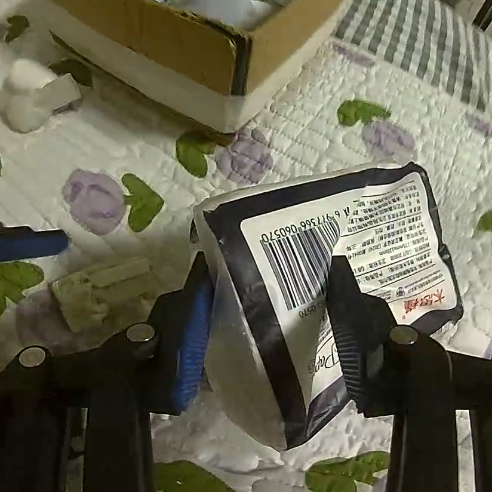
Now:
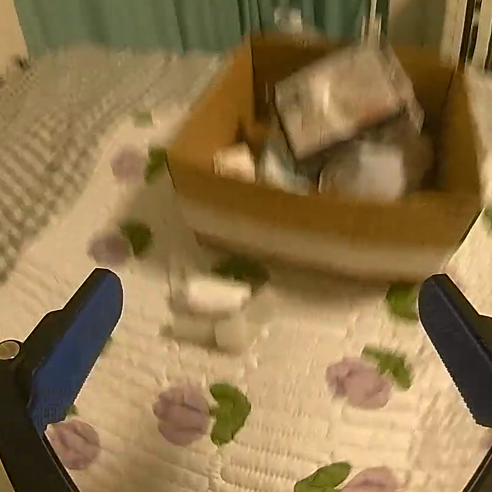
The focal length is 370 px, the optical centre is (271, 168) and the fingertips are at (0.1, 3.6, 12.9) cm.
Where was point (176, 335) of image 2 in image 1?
out of view
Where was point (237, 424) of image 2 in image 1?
out of view
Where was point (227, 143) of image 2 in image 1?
out of view
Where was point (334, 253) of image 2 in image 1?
[133, 67]
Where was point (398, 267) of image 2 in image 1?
[185, 98]
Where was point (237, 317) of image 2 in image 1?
[29, 96]
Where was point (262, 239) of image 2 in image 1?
[80, 33]
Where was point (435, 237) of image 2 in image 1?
[214, 77]
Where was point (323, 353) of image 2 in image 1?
[85, 160]
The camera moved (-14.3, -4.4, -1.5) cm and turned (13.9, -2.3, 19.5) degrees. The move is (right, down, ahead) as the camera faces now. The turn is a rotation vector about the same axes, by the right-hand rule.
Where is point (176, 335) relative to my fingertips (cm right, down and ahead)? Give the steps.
Match in image 1: out of view, so can't triangulate
Estimated depth ≈ 25.7 cm
Right of the camera ≈ -7.3 cm
Down from the camera ≈ 12.9 cm
Offset = (right, down, depth) - fingertips = (-7.3, 12.9, 25.7) - (0.1, 3.6, 12.9) = (-7.4, 9.3, 12.8) cm
Between the fingers? no
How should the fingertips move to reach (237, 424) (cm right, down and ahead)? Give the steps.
Match in image 1: out of view, so can't triangulate
Estimated depth ≈ 19.9 cm
Right of the camera ≈ -2.2 cm
Down from the camera ≈ 16.8 cm
Offset = (right, down, depth) - fingertips = (-2.2, 16.8, 19.9) - (0.1, 3.6, 12.9) = (-2.3, 13.2, 7.0) cm
Between the fingers? no
